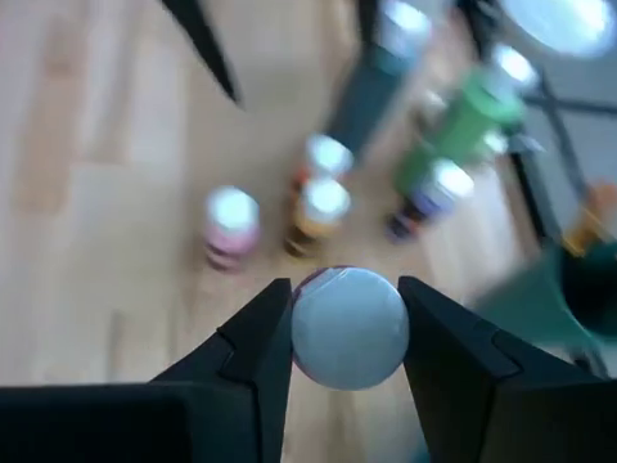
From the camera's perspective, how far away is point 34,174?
0.346 meters

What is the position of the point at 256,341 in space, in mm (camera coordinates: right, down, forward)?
(-9, 19, 71)

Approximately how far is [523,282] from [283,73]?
31.5 cm

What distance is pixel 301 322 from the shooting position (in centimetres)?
9.3

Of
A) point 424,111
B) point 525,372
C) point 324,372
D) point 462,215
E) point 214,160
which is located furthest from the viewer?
point 424,111

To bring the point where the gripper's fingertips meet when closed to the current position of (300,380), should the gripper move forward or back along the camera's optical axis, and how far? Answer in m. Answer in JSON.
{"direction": "forward", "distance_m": 0.219}

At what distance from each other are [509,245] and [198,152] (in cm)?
32.3

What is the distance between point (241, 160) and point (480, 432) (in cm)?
35.6

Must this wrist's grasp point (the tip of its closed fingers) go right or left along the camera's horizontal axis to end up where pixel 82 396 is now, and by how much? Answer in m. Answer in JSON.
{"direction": "left", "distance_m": 0.030}

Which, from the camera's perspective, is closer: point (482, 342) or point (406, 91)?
point (482, 342)

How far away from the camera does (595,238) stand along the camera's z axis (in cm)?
27.6

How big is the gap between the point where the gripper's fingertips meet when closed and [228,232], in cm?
17.0

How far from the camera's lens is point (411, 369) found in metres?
0.094

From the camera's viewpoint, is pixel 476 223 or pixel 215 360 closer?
pixel 215 360

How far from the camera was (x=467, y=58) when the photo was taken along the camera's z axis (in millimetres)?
531

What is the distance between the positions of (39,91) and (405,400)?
1.374ft

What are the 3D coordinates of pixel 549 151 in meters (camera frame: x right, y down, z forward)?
(0.990, -0.331, 1.692)

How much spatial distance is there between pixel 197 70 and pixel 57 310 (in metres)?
0.263

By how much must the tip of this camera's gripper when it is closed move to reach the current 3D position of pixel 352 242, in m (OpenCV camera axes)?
(0.029, -0.008, 0.278)

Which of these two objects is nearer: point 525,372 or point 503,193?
point 525,372

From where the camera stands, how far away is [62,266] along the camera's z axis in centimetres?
32.2

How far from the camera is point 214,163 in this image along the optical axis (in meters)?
0.388

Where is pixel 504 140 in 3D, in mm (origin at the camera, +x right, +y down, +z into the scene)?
(223, -103, 469)

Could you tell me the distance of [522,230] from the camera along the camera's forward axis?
0.437 m

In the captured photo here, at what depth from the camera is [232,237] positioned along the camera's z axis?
0.272 meters

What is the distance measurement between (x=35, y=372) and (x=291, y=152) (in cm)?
27.5

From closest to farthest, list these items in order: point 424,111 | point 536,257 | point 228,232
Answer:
point 228,232, point 536,257, point 424,111
